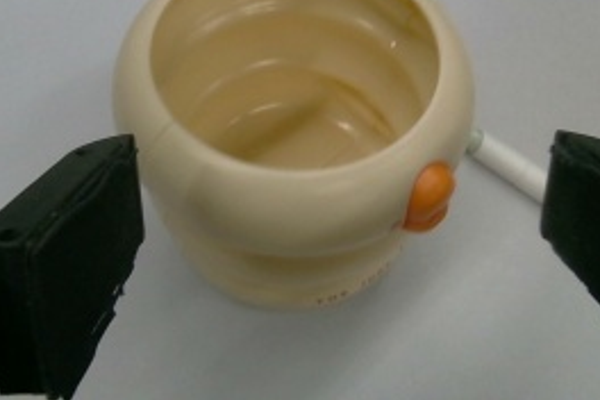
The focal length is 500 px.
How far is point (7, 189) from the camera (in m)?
0.216
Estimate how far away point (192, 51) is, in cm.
16.0
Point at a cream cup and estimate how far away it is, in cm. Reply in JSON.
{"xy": [292, 123], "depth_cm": 19.7}
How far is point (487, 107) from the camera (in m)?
0.245
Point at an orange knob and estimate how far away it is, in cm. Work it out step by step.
Pixel: (430, 196)
Opposite edges: (420, 229), (440, 162)
Size in the image = √((440 − 420)² + (229 − 162)²) = 70 px
Actual size ≈ 1.8 cm
Distance from the camera = focal length × actual size / size in the image = 500 × 1.8 / 70 = 12.9 cm
